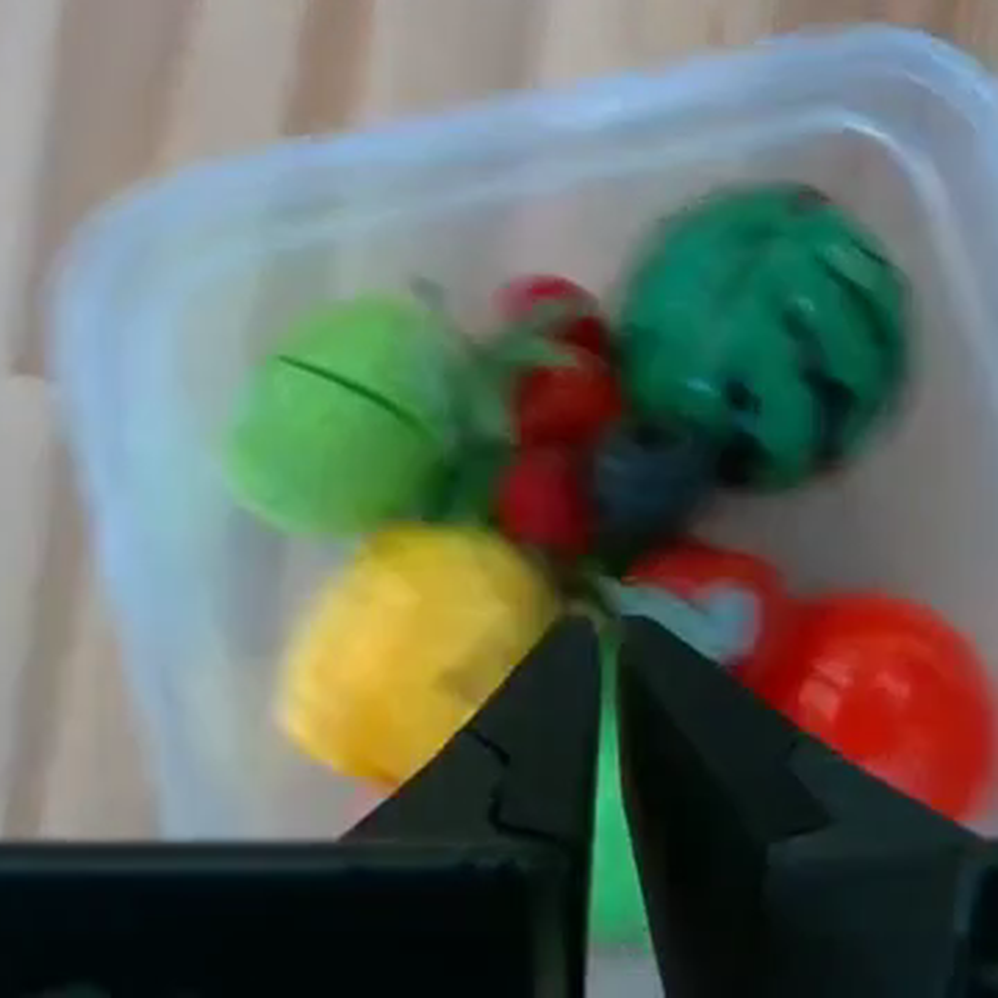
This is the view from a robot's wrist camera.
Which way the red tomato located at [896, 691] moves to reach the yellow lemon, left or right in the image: left.
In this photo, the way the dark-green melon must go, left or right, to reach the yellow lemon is left.
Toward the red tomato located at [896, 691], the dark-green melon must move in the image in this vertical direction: down.
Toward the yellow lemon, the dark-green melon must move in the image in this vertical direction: down.
